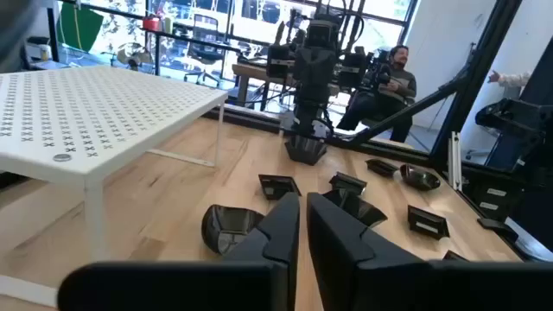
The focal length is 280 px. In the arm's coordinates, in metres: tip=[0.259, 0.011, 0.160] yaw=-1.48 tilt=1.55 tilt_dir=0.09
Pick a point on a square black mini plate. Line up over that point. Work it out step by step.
Square black mini plate: at (277, 185)
Spot straight below the gripper: below the picture
Gap right in the picture ≈ 0.009 m
Gap up in the picture ≈ 0.323 m
Picture right, in the arm's axes = (cos(yaw), sin(yaw)) = (cos(-1.48), sin(-1.48)) = (0.091, -0.996)
Picture up, in the arm's axes = (-sin(yaw), cos(yaw)) = (0.996, 0.091)
Move = gap right * picture right + gap up * picture up = 0.009 * (0.091, -0.996) + 0.323 * (0.996, 0.091) = (0.323, 0.020) m
Target = tip + move = (0.259, 0.011) + (0.323, 0.020) = (0.582, 0.031) m
Length of the move = sqrt(0.323^2 + 0.020^2) = 0.324 m
Lined up before the move (within 0.02 m)? 0.324 >= 0.02, so no
